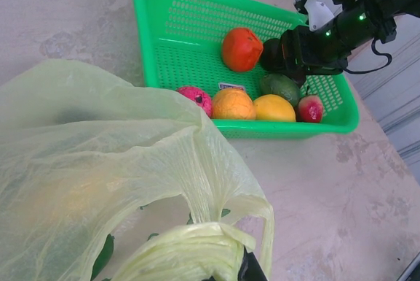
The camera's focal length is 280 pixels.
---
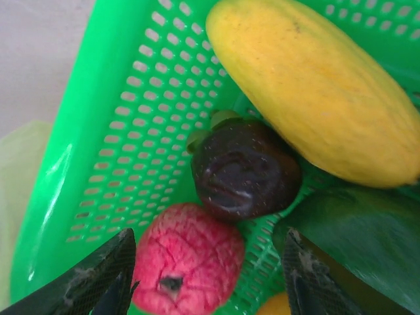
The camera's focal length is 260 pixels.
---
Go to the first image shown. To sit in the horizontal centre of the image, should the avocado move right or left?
Left.
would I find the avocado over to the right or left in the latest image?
Right.
